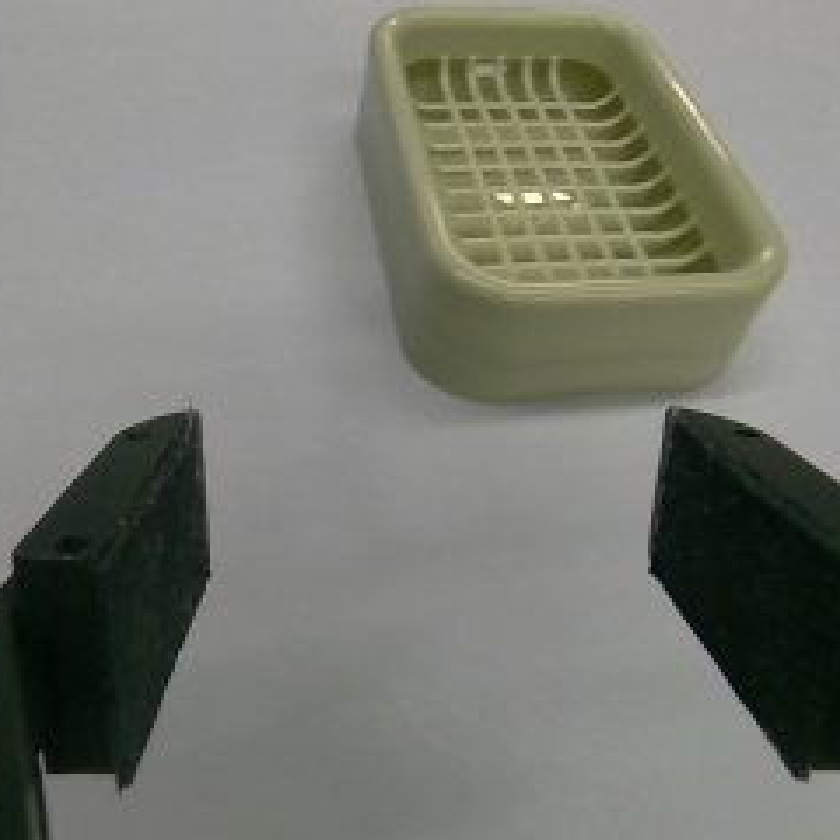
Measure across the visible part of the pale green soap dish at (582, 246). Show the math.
Real size ≈ 9.2 cm
Opposite edges: (374, 211), (748, 183)
Size in pixels = √((748 - 374)² + (211 - 183)²) = 375 px
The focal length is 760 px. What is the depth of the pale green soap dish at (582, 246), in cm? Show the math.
Depth = focal length · real size / size in pixels = 760 · 9.2 / 375 = 18.6 cm
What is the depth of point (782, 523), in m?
0.077
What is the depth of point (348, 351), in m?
0.188
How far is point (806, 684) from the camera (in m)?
0.073
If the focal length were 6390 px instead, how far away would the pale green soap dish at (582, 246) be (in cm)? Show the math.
Depth = focal length · real size / size in pixels = 6390 · 9.2 / 375 = 156.8 cm
